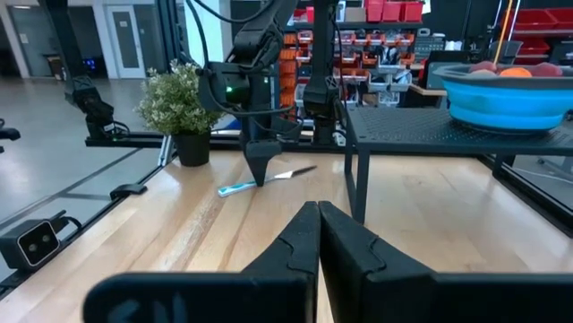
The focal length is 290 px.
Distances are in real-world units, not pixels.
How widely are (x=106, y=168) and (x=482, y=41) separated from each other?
4.833 meters

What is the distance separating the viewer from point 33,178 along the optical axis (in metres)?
2.500

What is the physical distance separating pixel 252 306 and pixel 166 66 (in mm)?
735

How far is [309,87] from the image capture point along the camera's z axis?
2.180 ft

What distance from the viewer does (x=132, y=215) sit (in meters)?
0.467

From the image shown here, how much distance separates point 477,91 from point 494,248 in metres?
0.214

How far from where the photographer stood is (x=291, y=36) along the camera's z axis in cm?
248.4

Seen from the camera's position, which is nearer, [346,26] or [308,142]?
[308,142]

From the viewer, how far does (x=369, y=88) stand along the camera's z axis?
7.405ft

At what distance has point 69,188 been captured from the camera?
2.334 meters

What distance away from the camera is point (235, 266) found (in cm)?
36.1

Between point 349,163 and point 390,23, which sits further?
point 390,23

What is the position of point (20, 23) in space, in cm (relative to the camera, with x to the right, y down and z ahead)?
(-435.4, -225.3, 466.2)

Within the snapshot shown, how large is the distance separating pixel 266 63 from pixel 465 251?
0.401 m

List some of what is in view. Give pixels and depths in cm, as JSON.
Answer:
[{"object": "thin blue-and-white stick", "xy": [269, 179], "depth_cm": 59.1}]

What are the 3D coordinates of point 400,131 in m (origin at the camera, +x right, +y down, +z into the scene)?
(0.168, -0.046, 0.427)

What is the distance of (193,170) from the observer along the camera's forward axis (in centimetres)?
63.5

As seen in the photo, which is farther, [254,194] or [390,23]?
[390,23]
